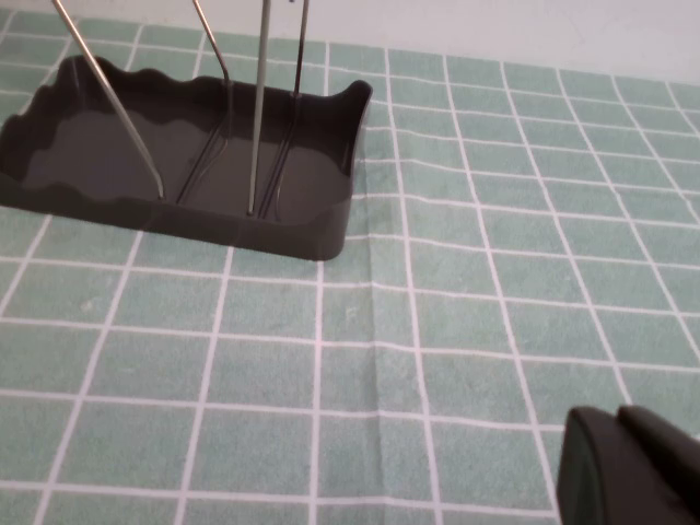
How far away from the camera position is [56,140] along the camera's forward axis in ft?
1.332

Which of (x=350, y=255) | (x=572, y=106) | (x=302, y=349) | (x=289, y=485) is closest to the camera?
(x=289, y=485)

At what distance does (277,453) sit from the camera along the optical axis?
270 millimetres

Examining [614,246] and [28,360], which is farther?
[614,246]

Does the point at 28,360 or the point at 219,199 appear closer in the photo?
the point at 28,360

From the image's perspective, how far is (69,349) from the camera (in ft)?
0.962

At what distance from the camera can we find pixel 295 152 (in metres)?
0.434

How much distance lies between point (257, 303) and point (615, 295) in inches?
7.79

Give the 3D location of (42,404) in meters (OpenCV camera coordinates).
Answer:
(-0.124, 0.052, 0.271)

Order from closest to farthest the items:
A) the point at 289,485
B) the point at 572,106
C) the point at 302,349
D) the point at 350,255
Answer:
the point at 289,485 < the point at 302,349 < the point at 350,255 < the point at 572,106

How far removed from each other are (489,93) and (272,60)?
174mm

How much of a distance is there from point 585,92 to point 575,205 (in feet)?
0.572

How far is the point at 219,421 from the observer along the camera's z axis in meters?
0.276

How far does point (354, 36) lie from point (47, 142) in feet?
0.911

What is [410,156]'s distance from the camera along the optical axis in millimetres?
448

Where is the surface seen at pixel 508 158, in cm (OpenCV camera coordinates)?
(11.2, -8.3, 46.6)

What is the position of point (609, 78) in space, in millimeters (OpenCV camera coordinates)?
(229, -174, 587)

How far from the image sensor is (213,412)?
10.99 inches

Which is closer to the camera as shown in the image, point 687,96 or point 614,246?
point 614,246

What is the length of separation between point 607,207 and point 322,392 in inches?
9.80

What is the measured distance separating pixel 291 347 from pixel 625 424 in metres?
0.217

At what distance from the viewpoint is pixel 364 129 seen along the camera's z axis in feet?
1.479

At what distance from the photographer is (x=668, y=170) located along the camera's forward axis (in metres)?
0.483
